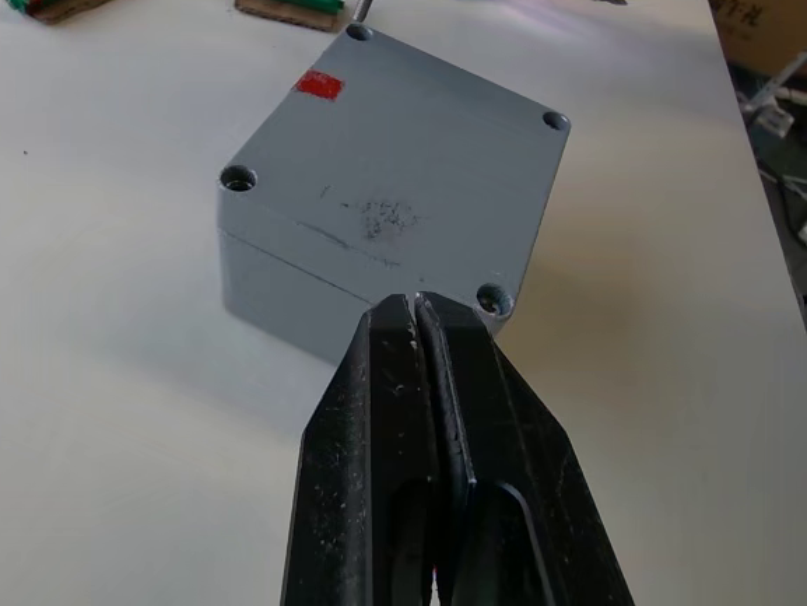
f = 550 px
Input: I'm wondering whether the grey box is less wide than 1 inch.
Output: no
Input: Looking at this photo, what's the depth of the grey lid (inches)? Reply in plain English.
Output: The distance between the lens and the grey lid is 5.5 inches.
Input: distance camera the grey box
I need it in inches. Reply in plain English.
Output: Along the camera's viewing axis, the grey box is 5.6 inches out.
